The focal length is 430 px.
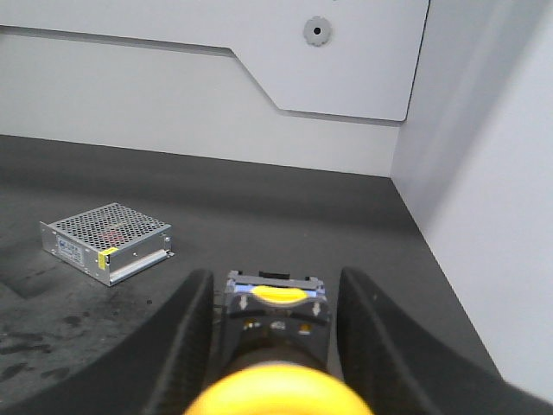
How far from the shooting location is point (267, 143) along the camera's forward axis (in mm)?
946

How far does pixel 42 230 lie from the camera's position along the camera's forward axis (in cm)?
52.4

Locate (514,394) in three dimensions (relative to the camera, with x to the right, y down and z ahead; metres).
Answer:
(0.035, 0.030, 0.064)

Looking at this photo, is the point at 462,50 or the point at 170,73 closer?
the point at 462,50

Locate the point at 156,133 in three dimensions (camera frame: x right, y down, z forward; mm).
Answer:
(-266, -135, 959)

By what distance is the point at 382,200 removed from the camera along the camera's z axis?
810 mm

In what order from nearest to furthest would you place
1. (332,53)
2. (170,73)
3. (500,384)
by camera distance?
(500,384)
(332,53)
(170,73)

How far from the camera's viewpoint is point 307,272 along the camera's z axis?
540 millimetres

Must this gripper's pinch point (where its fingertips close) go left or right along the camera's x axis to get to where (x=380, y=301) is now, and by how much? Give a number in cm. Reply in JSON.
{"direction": "right", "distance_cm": 2.4}

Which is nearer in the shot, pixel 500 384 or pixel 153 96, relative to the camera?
pixel 500 384

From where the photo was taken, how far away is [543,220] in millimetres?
369

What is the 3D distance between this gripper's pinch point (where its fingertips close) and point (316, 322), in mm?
15

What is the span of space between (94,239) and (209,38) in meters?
0.516

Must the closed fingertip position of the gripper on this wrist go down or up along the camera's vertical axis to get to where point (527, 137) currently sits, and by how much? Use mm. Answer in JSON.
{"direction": "up", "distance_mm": 84}

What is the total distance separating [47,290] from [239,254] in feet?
0.739

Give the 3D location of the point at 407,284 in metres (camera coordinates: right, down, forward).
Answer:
(0.163, 0.113, 0.532)

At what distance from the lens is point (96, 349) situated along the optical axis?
15.19 inches

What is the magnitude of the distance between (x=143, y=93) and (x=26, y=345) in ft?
2.132

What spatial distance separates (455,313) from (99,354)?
1.226 ft

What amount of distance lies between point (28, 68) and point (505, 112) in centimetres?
92.5

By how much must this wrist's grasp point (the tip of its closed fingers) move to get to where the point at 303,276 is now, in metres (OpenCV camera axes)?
(0.035, 0.073, 0.412)

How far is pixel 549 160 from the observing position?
370mm

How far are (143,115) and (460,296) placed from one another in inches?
28.85

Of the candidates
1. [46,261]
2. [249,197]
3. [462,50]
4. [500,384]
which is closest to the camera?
[500,384]

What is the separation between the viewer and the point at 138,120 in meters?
0.951

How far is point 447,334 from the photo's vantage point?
449 mm

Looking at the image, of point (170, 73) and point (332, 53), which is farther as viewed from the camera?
point (170, 73)
